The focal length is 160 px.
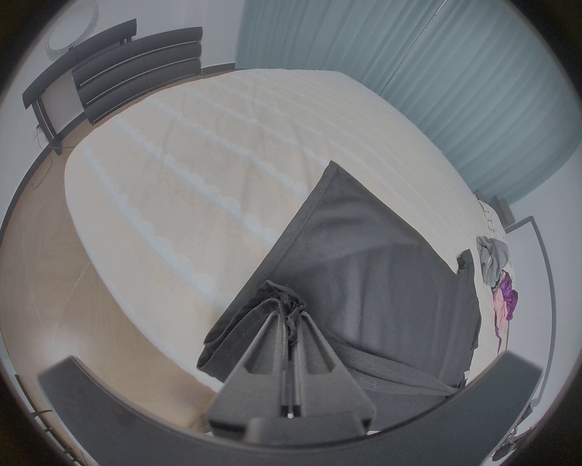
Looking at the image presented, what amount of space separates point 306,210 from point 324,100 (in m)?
0.404

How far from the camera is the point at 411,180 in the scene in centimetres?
32.7

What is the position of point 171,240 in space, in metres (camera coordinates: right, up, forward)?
(-0.117, -0.007, 0.133)

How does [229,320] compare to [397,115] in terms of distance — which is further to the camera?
[397,115]

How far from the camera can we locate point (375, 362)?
12.7cm

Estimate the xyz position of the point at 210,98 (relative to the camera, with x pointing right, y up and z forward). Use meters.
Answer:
(-0.161, 0.272, 0.236)

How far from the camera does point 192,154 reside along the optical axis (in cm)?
17.6

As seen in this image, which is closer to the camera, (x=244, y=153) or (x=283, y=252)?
(x=283, y=252)

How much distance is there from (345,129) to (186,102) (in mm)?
345

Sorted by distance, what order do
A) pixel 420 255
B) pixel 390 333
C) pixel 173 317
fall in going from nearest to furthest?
pixel 173 317
pixel 390 333
pixel 420 255

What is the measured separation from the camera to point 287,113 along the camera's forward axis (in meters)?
0.275

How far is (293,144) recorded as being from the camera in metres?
0.234

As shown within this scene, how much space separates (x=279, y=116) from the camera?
0.262 metres

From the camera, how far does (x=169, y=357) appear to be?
3.91 inches

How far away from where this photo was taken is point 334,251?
0.572 feet

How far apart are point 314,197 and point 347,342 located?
0.567 feet

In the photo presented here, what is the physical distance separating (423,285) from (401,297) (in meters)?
0.069

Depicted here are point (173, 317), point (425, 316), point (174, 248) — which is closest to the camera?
point (173, 317)

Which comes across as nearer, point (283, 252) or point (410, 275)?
point (283, 252)

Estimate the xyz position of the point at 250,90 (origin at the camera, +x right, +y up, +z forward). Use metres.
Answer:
(-0.093, 0.335, 0.286)

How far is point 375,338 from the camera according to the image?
147mm

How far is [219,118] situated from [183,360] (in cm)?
33.2

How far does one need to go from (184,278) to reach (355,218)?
20.9 cm
